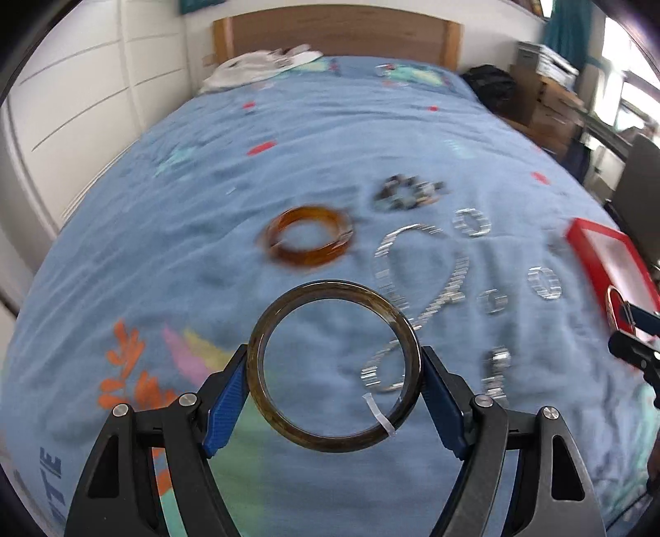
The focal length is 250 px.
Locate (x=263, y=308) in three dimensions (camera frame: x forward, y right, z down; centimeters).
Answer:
(18.5, -5.3, 2.1)

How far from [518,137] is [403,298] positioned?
810mm

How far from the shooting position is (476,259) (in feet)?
0.708

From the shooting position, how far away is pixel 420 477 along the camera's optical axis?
0.386 ft

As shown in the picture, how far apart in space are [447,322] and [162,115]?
168.9 centimetres

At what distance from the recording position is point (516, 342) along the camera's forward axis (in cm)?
16.7

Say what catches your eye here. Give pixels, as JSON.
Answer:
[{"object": "dark bangle", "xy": [334, 365]}]

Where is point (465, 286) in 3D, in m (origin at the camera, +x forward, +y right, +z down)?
(0.199, 0.113, 0.004)

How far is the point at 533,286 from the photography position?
19.6 centimetres

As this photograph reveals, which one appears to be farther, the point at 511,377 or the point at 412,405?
the point at 511,377

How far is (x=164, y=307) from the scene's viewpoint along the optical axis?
0.183 m

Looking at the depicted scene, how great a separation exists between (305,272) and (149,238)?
194mm

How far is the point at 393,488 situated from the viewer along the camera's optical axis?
114 mm

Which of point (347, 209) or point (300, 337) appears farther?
point (347, 209)

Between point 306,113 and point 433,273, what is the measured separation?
1.524 ft

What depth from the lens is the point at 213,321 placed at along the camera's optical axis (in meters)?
0.178

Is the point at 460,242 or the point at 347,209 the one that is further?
the point at 347,209

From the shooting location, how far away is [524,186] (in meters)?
0.331
